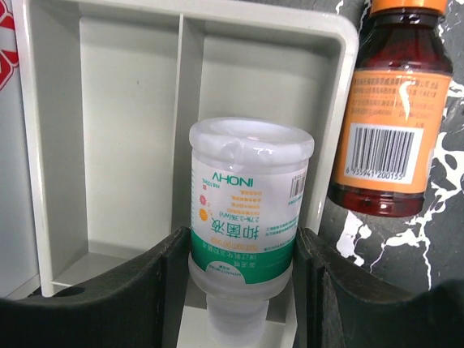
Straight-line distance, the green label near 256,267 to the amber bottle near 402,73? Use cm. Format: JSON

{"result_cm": 9.2}

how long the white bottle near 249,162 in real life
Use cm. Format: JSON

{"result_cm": 10.1}

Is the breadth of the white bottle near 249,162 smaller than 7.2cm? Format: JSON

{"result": true}

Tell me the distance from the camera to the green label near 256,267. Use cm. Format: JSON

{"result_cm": 12.0}

